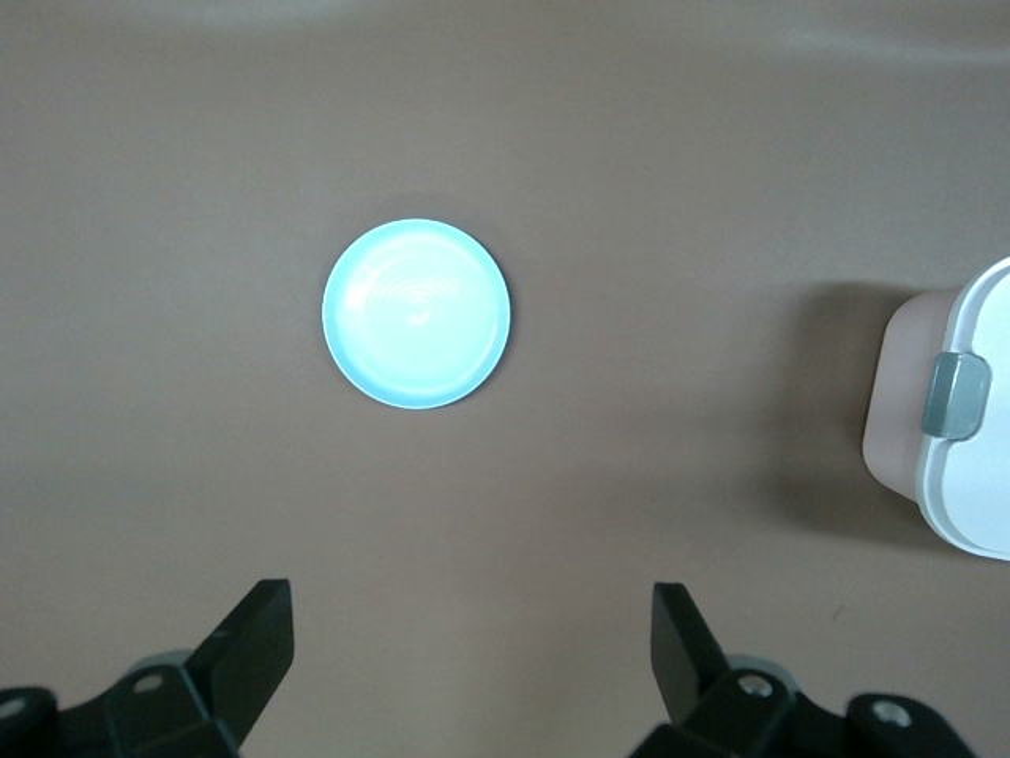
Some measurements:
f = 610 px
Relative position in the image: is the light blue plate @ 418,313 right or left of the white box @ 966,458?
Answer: Left
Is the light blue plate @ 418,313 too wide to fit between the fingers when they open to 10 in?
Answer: No
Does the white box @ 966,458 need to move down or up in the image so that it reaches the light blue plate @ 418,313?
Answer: Up
